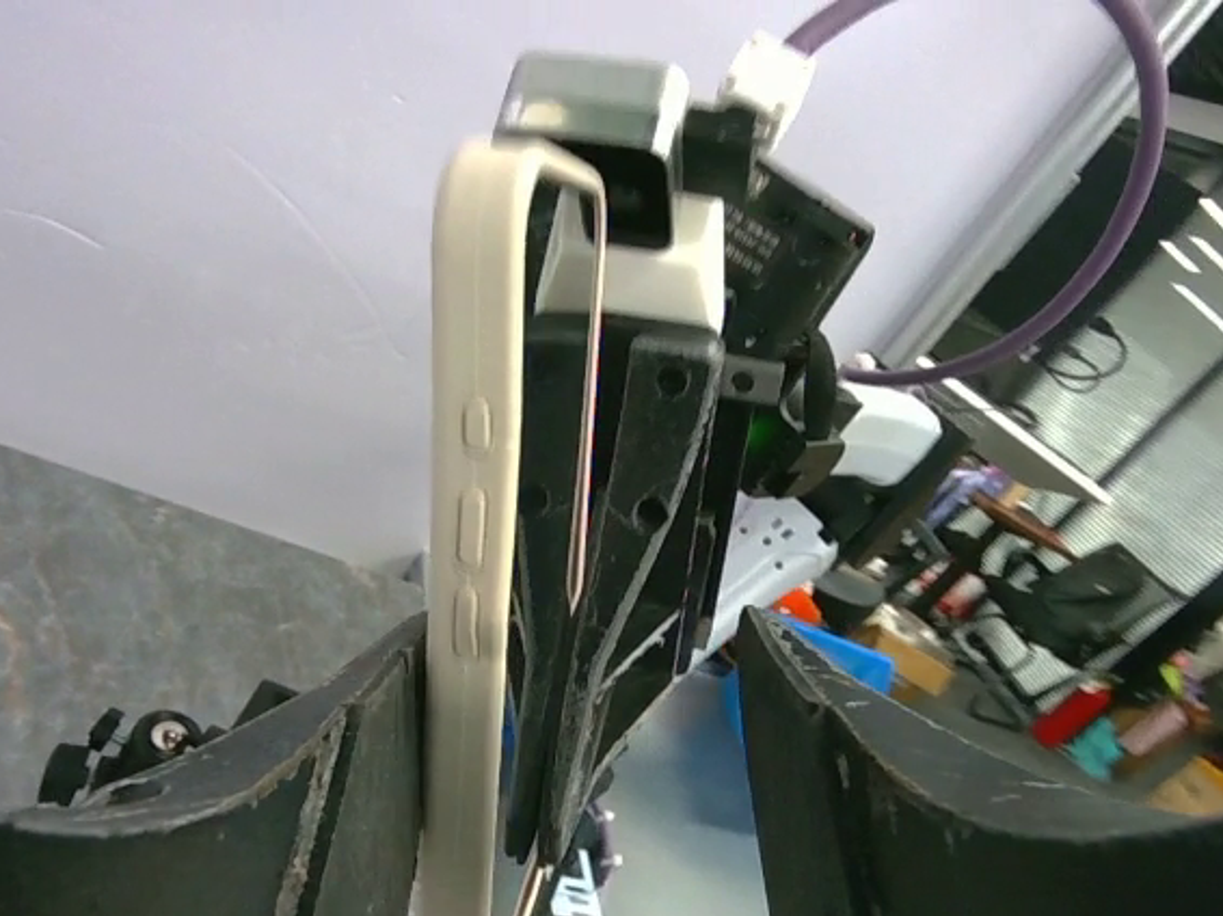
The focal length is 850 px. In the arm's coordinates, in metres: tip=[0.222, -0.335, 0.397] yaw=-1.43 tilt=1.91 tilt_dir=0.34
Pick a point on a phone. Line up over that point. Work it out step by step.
Phone: at (480, 895)
Going straight down, the gripper lands: below the image
Error right in the image ≈ -0.001 m
Error up in the image ≈ -0.032 m (measured parallel to the ground, though from here the point appears above the landing spot)
Image right, in the arm's axes = (cos(yaw), sin(yaw)) = (cos(-1.43), sin(-1.43)) = (0.140, -0.990)
Image up, in the arm's axes = (-sin(yaw), cos(yaw)) = (0.990, 0.140)
Move = error right * image right + error up * image up = -0.001 * (0.140, -0.990) + (-0.032) * (0.990, 0.140) = (-0.032, -0.003) m
New position = tip + move = (0.222, -0.335) + (-0.032, -0.003) = (0.190, -0.338) m
Distance to move = sqrt((-0.032)^2 + (-0.003)^2) = 0.032 m
Lined up already (within 0.02 m)? 0.032 >= 0.02, so no
